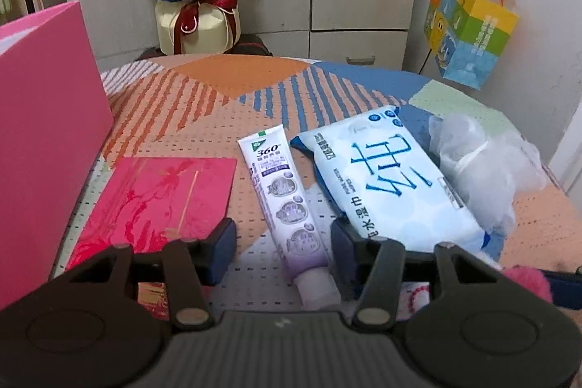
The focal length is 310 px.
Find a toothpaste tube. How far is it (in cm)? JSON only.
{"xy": [282, 202], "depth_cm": 16.0}
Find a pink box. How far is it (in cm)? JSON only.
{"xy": [21, 156], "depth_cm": 11.9}
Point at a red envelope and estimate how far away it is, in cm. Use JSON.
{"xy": [165, 202], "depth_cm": 17.4}
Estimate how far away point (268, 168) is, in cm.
18.0
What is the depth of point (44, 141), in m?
0.140
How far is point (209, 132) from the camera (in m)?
0.233
